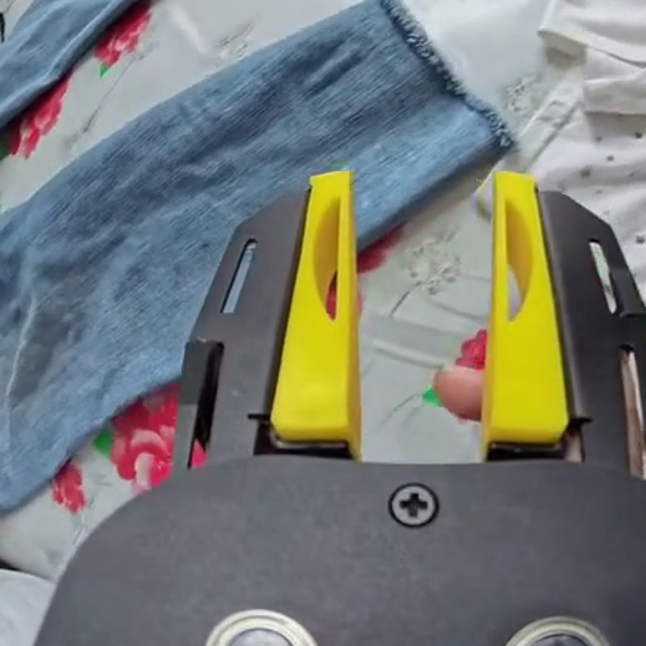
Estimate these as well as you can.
Query: Camera distance of the surface at 155,379?
Result: 32.3 centimetres
Query: If you stretched a string from the surface at 155,379 straight to the surface at 624,90, how long would it be?
Result: 38.3 centimetres
Query: What's the depth of the surface at 575,105 in this frame?
Result: 19.5 centimetres
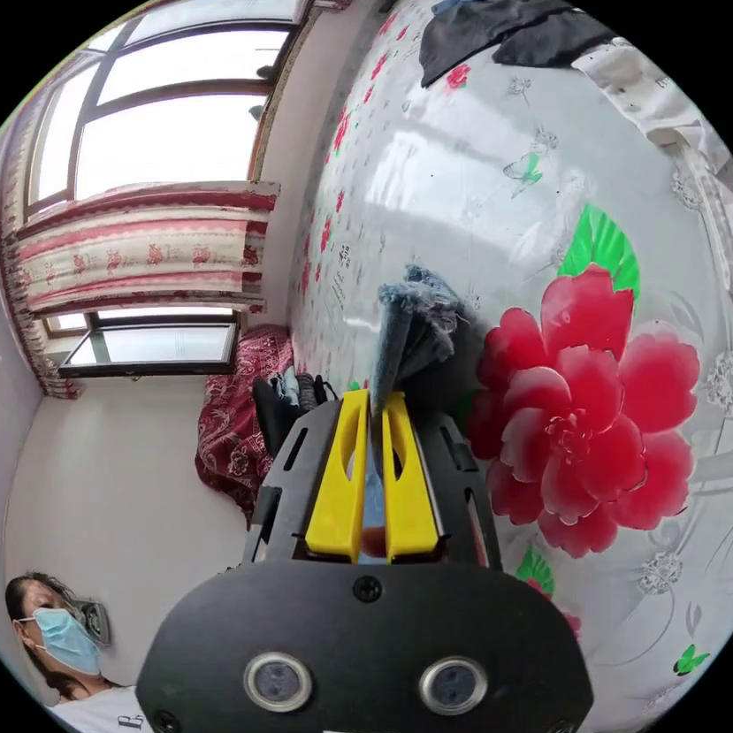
Query: Camera distance of the surface at 226,218?
Result: 126.1 centimetres
Query: If you stretched a string from the surface at 553,290 straight to the surface at 206,217, how long would it be?
Result: 175.7 centimetres
Query: What's the depth of the surface at 553,290 in this frame?
Result: 16.4 centimetres
